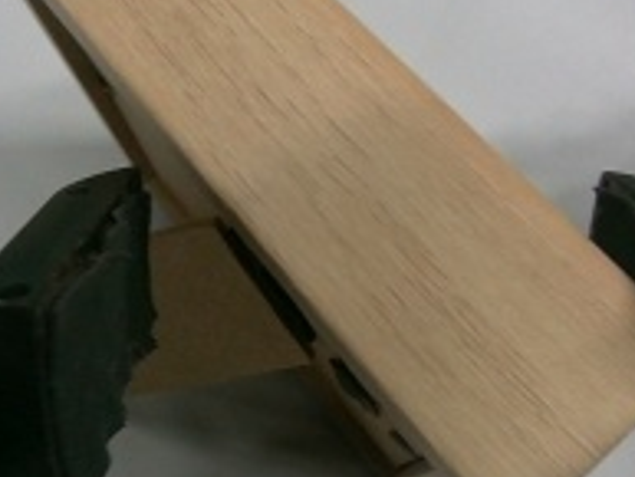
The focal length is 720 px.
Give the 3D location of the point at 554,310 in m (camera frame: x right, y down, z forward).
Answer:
(0.023, 0.007, 0.069)

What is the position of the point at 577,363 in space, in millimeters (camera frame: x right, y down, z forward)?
(24, 12, 68)

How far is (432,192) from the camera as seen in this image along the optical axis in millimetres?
81

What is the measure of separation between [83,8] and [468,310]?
0.059m

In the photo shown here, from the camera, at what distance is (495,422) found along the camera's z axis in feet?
0.240

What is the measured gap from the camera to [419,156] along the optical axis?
0.083 meters

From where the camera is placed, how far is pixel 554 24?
12.58 inches

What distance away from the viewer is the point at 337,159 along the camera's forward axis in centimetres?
8.2

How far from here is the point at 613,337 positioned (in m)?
0.068

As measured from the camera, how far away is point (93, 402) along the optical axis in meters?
0.078

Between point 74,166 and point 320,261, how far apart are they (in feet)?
0.499

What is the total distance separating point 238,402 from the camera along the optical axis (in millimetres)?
183

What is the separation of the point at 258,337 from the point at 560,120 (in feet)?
0.645

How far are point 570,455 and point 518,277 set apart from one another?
18 mm

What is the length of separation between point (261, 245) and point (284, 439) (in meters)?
0.115

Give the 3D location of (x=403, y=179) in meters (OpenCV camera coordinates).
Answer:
(0.010, -0.007, 0.081)

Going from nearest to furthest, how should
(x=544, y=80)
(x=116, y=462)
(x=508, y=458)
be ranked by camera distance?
(x=508, y=458) → (x=116, y=462) → (x=544, y=80)

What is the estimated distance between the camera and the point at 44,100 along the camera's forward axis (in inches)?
8.63

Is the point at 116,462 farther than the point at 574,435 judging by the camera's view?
Yes

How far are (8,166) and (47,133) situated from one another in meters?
0.017

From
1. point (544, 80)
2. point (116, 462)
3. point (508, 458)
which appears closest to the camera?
point (508, 458)

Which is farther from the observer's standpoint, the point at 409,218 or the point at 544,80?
the point at 544,80

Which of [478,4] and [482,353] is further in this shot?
[478,4]
